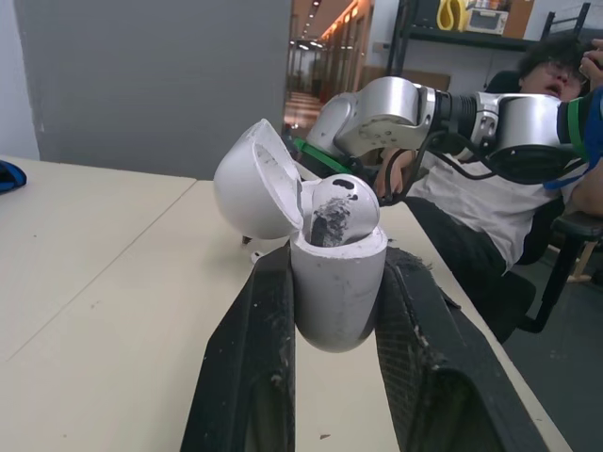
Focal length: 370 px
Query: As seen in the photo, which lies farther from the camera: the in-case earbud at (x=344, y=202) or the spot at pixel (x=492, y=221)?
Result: The spot at pixel (x=492, y=221).
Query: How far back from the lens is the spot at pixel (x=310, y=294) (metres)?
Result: About 0.08 m.
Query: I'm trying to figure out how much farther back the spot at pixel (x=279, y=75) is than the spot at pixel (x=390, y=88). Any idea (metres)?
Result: About 0.37 m.
